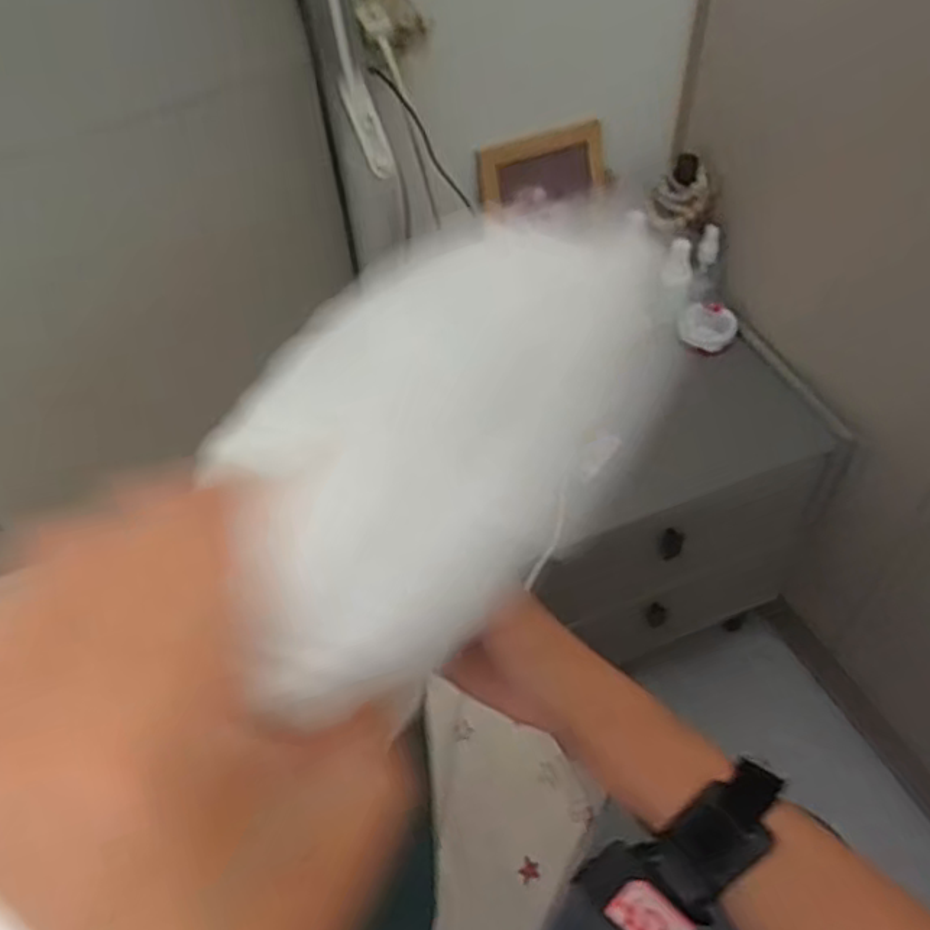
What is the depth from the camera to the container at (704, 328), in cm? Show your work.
Opposite edges: (678, 328), (739, 328)
Actual span across the line of sight ≈ 7.4 cm
Span in pixels = 739 - 678 = 61 px
Focal length ≈ 860 px
Depth = focal length * actual span / span in pixels = 860 * 7.4 / 61 = 104.3 cm
